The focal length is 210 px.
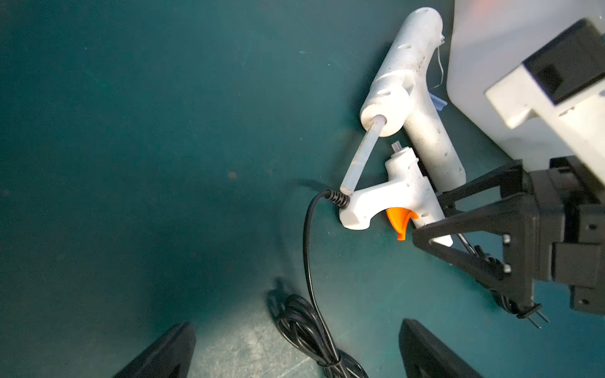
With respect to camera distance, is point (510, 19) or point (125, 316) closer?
point (125, 316)

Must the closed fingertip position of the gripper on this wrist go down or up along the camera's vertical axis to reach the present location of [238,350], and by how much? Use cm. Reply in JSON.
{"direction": "down", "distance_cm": 3.8}

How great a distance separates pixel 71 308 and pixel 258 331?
9.7 centimetres

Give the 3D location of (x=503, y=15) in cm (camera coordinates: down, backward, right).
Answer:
(-17.3, -21.2, 20.4)

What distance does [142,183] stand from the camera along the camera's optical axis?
0.396 ft

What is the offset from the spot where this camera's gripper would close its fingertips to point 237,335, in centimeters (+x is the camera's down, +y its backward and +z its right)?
(2.9, -3.7, -3.9)

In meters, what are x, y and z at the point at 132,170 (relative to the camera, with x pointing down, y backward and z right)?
(-0.015, -0.119, -0.094)

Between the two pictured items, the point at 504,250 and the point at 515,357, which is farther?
the point at 515,357

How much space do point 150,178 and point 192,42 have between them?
8.9 centimetres

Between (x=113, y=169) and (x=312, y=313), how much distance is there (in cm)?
14.1

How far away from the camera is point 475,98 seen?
0.242 m

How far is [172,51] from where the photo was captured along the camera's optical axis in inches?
5.31

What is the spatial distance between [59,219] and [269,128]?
4.91 inches

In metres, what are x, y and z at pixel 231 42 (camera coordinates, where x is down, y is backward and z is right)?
(-0.106, -0.152, -0.049)

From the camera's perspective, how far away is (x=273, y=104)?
0.527ft

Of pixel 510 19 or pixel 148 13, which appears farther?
pixel 510 19

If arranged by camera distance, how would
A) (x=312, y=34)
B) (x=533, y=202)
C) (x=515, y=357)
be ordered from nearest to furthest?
(x=533, y=202) < (x=312, y=34) < (x=515, y=357)

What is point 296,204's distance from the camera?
0.524 ft

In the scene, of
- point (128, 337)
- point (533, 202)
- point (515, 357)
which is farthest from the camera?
point (515, 357)

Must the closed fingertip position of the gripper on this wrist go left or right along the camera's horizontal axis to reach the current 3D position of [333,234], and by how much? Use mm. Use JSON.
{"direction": "right", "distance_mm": 28}

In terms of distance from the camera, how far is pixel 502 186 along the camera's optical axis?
0.180m

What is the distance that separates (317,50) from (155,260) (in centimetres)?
19.4

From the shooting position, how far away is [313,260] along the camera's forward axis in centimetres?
16.1

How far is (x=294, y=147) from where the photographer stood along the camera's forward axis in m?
0.165

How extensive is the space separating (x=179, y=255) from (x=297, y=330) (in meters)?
0.085

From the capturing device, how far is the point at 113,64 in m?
0.121

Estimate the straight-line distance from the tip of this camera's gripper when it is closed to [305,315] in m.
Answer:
0.045
